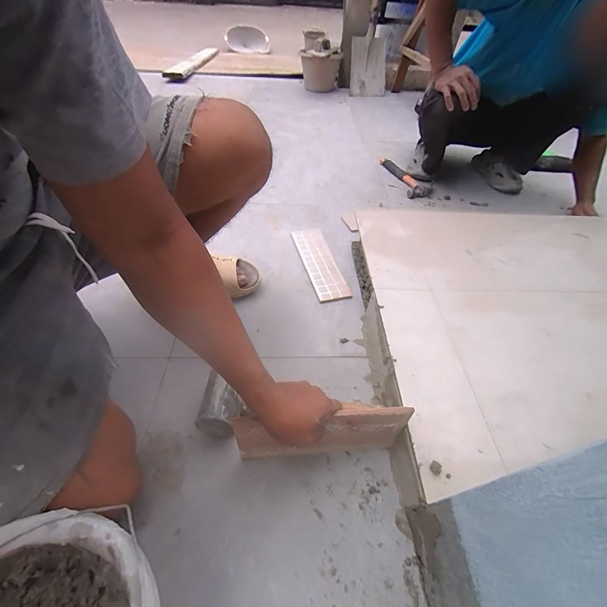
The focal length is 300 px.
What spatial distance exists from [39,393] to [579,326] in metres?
0.879

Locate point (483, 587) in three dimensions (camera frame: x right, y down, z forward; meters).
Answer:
(0.162, 0.254, 0.266)

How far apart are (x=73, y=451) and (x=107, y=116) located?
0.350m

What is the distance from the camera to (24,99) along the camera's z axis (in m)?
0.174

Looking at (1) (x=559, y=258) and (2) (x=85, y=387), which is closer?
(2) (x=85, y=387)

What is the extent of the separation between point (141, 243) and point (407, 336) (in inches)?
17.50

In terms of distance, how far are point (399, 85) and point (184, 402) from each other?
86.12 inches

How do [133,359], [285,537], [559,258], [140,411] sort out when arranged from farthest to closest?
[559,258] > [133,359] > [140,411] > [285,537]

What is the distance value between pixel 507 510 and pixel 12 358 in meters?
0.502

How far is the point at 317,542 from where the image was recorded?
0.412 m

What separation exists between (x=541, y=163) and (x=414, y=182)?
65.5 cm

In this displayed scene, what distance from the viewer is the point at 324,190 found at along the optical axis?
109.3 centimetres

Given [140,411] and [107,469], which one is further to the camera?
[140,411]

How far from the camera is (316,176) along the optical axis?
113.5 cm

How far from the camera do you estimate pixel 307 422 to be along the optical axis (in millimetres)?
366

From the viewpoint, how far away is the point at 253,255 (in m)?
0.798

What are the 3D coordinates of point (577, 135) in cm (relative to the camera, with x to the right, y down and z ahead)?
(101.5, -62.3, 110.3)

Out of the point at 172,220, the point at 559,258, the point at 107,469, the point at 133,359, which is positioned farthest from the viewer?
the point at 559,258

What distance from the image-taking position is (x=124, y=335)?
0.608 metres

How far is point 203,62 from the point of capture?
2101mm

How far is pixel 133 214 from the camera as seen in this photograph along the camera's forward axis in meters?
0.258

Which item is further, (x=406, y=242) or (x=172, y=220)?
(x=406, y=242)

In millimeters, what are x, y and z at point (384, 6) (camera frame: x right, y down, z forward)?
(452, -1655, 1655)
